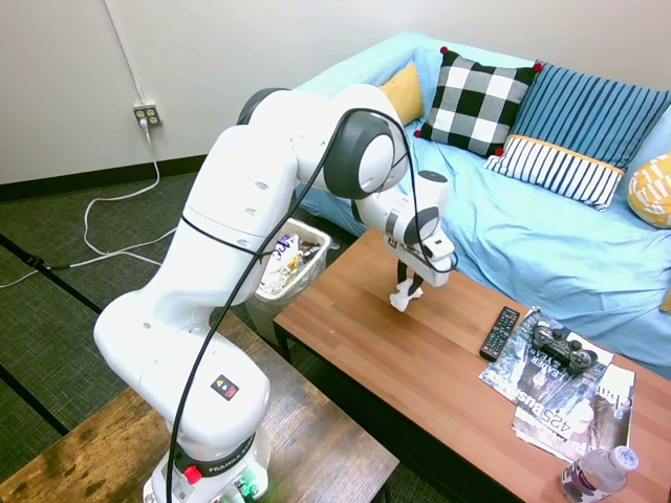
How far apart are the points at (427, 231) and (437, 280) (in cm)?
15.2
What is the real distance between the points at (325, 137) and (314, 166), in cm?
3.6
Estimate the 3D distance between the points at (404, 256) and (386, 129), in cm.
59.4
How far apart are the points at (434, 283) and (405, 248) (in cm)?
11.6
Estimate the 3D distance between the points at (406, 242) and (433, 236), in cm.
11.8
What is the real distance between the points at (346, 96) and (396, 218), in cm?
32.3
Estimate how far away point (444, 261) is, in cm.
94.5
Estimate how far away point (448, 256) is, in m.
0.955
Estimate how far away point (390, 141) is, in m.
0.475
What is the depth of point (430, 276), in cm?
97.5
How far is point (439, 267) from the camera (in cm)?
93.9
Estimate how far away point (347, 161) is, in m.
0.458
